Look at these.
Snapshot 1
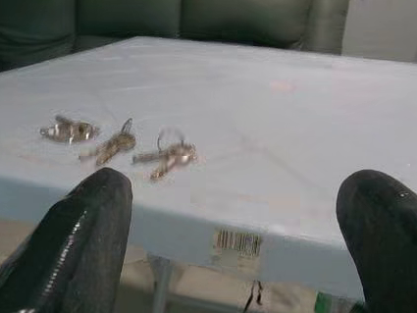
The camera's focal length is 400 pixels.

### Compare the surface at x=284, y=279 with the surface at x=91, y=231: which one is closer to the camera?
the surface at x=91, y=231

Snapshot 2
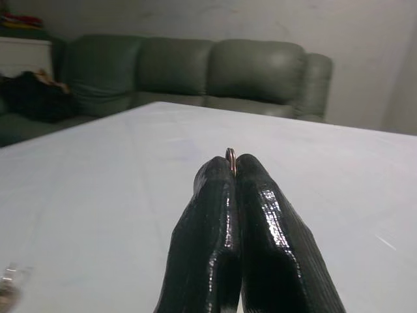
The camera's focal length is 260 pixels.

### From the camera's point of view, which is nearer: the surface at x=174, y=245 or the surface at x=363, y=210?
the surface at x=174, y=245

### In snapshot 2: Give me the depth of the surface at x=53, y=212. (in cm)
approx. 26.8cm

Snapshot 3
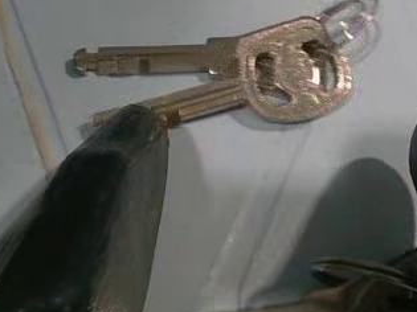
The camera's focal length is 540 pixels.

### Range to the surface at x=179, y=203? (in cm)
approx. 10.7cm

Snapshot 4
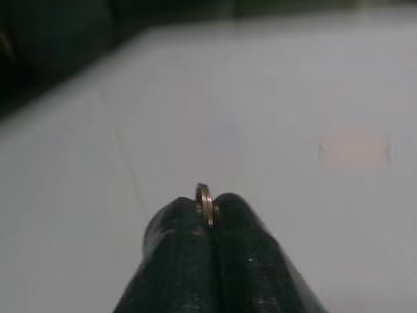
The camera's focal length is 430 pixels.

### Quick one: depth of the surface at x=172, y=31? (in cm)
approx. 94.6cm

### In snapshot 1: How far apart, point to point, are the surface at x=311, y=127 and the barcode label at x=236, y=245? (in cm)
approx. 21.1cm

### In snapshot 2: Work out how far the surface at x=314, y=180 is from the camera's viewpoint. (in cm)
approx. 37.3cm

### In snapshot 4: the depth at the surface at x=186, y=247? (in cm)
approx. 7.1cm

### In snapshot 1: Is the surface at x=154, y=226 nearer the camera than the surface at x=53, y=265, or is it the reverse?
the surface at x=53, y=265

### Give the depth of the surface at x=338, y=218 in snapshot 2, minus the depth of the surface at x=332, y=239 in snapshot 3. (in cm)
18.3cm

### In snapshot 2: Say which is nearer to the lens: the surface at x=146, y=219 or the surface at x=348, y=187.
the surface at x=146, y=219

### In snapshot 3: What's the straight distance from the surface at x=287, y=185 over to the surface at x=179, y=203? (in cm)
approx. 2.2cm

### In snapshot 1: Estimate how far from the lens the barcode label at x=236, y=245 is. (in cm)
approx. 25.1cm

